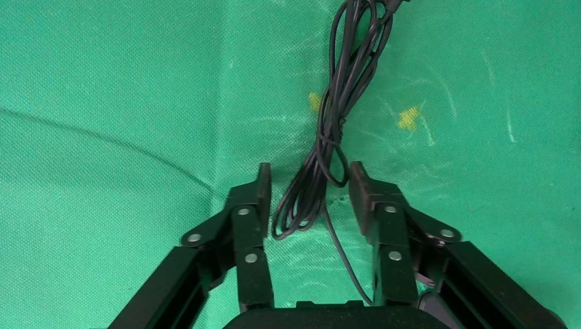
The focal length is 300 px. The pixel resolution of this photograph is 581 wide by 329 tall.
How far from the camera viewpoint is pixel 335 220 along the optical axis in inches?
7.16

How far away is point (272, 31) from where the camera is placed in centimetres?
15.6

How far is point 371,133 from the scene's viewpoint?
17.7 centimetres

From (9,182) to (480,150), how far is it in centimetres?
27.1

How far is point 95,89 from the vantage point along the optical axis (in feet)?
0.497

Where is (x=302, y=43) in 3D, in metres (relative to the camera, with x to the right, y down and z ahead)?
(0.005, -0.066, 0.158)

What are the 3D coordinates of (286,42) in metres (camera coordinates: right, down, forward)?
(-0.003, -0.066, 0.157)

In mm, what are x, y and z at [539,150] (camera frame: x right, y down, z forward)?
(165, -12, 198)

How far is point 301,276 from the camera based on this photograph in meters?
0.185

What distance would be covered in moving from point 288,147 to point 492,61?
13.9cm

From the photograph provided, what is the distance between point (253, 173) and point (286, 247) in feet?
0.164

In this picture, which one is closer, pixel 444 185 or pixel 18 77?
pixel 18 77

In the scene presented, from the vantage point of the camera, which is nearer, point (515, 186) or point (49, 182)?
point (49, 182)

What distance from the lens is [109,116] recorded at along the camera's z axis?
15.6 cm

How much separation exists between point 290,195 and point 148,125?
0.280ft

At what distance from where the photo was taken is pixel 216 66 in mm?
159

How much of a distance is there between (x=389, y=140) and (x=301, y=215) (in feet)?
0.227

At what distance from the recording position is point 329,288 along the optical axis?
0.190 meters

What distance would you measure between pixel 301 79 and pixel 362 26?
42 millimetres

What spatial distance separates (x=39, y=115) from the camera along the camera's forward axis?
5.78 inches

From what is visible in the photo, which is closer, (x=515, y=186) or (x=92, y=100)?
(x=92, y=100)
